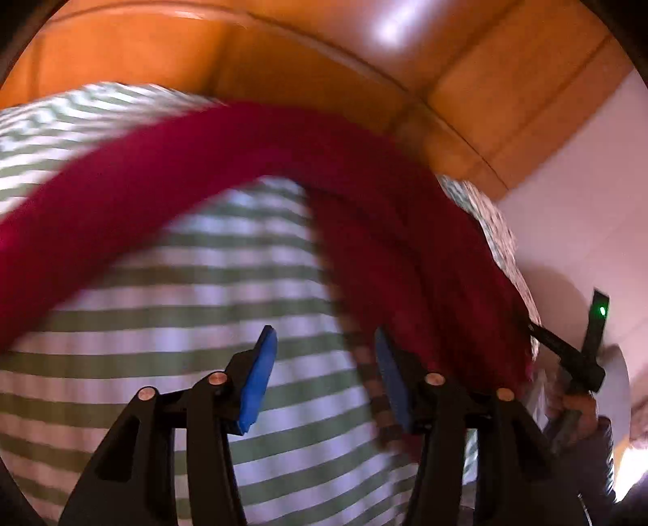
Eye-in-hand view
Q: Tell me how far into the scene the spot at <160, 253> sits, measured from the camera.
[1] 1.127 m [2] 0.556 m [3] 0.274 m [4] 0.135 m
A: 4
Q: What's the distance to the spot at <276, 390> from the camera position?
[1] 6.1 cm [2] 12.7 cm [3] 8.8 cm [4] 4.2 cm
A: 2
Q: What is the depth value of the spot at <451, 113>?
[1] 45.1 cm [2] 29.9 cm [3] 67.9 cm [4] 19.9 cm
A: 1
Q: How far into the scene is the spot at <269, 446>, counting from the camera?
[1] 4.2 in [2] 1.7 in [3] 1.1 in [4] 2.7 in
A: 1
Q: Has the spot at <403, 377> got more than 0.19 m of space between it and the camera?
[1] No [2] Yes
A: 1
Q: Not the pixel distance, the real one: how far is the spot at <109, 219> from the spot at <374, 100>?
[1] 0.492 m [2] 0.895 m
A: 1
